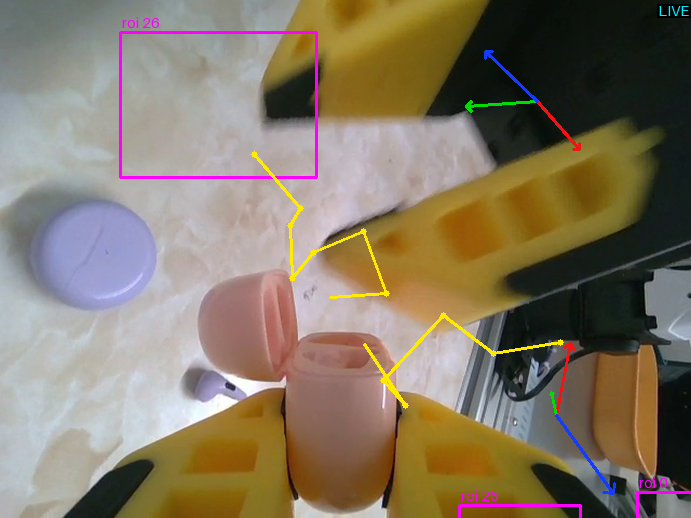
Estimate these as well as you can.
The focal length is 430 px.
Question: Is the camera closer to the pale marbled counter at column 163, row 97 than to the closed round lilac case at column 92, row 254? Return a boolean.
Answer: False

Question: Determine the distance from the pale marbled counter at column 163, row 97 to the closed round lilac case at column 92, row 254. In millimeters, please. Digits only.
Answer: 99

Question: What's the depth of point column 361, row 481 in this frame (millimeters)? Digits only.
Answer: 70

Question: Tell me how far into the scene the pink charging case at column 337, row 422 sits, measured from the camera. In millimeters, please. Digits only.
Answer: 69

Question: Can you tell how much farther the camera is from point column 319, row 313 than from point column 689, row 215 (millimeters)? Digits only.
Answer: 218

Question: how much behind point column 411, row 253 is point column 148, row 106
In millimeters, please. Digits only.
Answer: 137

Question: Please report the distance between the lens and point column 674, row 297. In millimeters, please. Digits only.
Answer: 398

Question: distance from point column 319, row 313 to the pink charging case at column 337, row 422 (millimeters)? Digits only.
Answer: 225

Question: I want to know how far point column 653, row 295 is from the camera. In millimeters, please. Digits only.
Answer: 413

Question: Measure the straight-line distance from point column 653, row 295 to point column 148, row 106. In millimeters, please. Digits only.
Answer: 467

